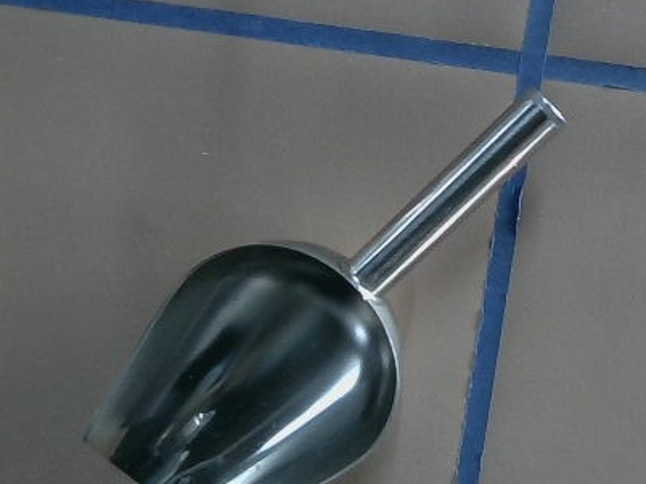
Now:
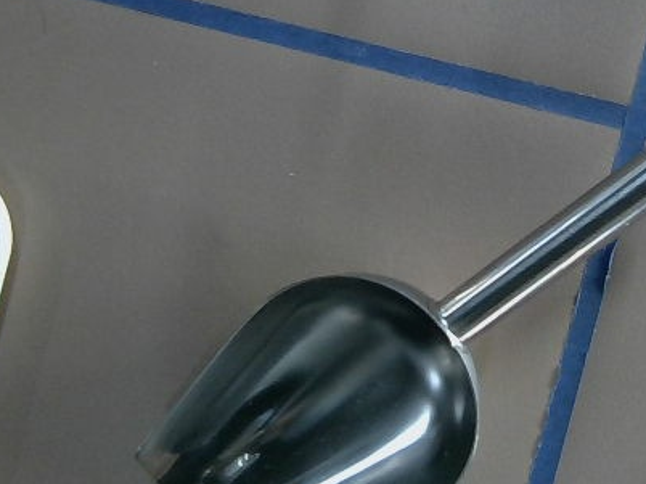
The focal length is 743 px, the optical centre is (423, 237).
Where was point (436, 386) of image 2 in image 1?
[362, 339]
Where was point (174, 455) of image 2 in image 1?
[122, 432]
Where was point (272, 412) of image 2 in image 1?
[209, 382]
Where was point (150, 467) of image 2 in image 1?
[100, 446]
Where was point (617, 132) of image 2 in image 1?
[513, 78]
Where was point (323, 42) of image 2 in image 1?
[219, 20]
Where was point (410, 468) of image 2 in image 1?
[348, 418]
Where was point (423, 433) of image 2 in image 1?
[354, 384]
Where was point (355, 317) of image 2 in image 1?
[275, 282]
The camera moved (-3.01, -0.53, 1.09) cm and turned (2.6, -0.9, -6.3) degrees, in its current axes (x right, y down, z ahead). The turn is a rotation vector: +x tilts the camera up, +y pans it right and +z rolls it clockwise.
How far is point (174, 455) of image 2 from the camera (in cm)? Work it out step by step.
Match in image 1: (122, 432)
Lens distortion: small
Without the rotation = (122, 432) rotated by (-2.6, 0.9, 6.3) degrees = (110, 433)
Disparity in x = 110 − 174 = -64 px
Pixels from centre = 110 − 423 = -313 px
Depth = (focal length × move right − pixels from centre × move ahead) / disparity = (743 × (-3.01) − (-313) × 1.09) / (-64) = (-2236.43 − (-341.17)) / (-64) = -1895.26 / (-64) = 29.6 cm
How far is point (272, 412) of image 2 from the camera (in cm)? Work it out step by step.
Match in image 1: (209, 382)
Lens distortion: small
Without the rotation = (209, 382) rotated by (-2.6, 0.9, 6.3) degrees = (203, 393)
Disparity in x = 203 − 272 = -69 px
Pixels from centre = 203 − 423 = -220 px
Depth = (focal length × move right − pixels from centre × move ahead) / disparity = (743 × (-3.01) − (-220) × 1.09) / (-69) = (-2236.43 − (-239.8)) / (-69) = -1996.63 / (-69) = 28.9 cm
